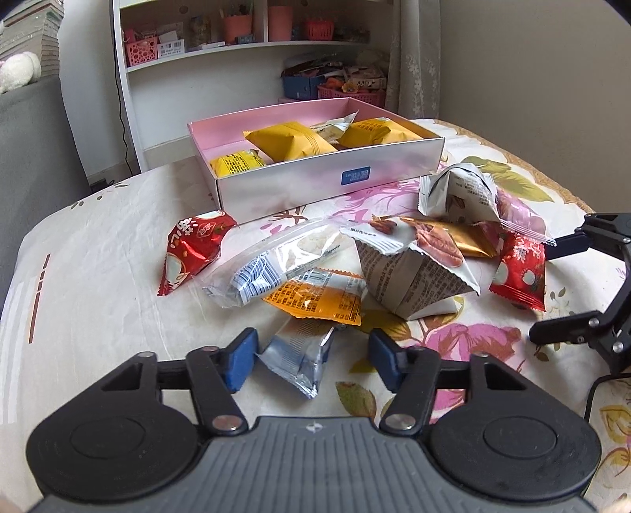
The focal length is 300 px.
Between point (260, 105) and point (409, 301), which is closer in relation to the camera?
point (409, 301)

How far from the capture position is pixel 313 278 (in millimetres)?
172

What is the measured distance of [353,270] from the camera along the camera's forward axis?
0.670 ft

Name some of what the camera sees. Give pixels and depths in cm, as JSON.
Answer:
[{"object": "pink-lined box", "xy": [316, 182], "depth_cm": 24.8}, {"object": "small silver-blue foil snack packet", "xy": [301, 355], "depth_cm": 13.2}, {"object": "floral-clothed worktop", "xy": [99, 276], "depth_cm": 19.2}]

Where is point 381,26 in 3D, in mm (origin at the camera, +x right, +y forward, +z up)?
(279, 862, 975)

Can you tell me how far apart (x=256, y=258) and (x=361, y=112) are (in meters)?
0.332

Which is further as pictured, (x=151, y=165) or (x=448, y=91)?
(x=151, y=165)

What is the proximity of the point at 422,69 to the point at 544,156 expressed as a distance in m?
0.498

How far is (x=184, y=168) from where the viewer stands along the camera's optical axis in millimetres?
319

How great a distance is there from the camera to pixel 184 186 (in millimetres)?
285

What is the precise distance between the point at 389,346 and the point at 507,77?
1039mm

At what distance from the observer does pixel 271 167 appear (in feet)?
0.716

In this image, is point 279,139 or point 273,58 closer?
point 279,139

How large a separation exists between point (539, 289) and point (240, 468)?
0.685 ft

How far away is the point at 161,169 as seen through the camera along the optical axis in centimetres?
32.0

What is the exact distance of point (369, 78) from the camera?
855mm

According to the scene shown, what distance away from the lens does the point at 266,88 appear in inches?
42.94

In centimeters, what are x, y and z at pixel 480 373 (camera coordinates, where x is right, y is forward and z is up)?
(5.2, 7.6, -3.2)
